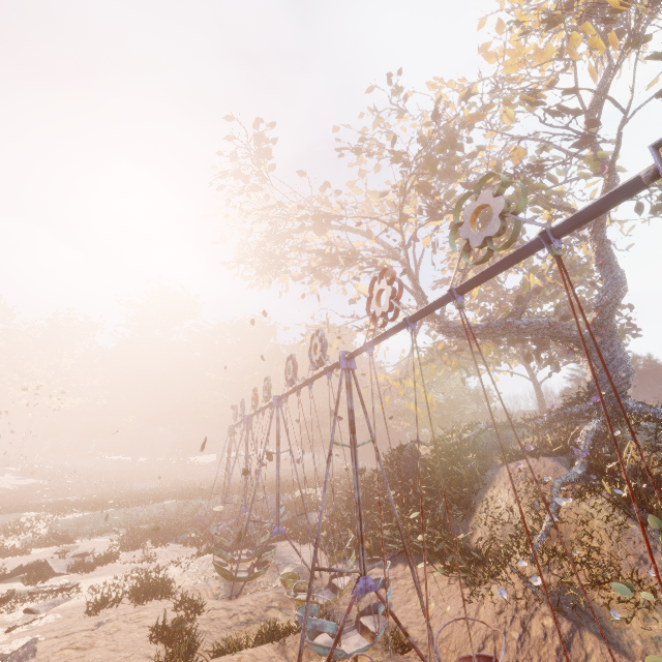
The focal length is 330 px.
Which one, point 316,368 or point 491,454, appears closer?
point 316,368

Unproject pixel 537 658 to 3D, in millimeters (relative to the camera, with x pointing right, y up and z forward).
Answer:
(4181, -6634, 6707)

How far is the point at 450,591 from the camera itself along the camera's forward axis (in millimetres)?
9828

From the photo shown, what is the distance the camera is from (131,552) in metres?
16.3

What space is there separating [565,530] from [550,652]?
3.54m

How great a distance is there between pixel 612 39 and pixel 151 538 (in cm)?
2732

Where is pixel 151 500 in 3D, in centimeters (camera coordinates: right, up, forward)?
(-1555, -1466, 2869)

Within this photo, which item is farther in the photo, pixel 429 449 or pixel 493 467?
pixel 429 449

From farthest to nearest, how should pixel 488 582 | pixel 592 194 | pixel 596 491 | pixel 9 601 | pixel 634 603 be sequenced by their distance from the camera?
pixel 592 194 > pixel 9 601 > pixel 596 491 > pixel 488 582 > pixel 634 603

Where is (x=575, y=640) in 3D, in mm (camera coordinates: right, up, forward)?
(4853, -6146, 6566)

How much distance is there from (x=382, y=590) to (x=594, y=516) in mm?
6708

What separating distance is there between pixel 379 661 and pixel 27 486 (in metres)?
52.5

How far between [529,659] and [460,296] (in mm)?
7819

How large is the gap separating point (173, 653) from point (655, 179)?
36.3ft

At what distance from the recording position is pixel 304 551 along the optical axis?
14945mm

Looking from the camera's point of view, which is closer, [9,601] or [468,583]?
[468,583]

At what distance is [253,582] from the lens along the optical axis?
12.4 m

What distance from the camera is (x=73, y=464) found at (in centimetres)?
5428

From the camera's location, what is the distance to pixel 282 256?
89.1 feet

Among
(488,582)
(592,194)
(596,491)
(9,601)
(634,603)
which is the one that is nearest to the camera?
(634,603)

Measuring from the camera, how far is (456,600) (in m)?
9.06

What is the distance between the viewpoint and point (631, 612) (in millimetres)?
6750

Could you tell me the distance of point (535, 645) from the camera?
688cm
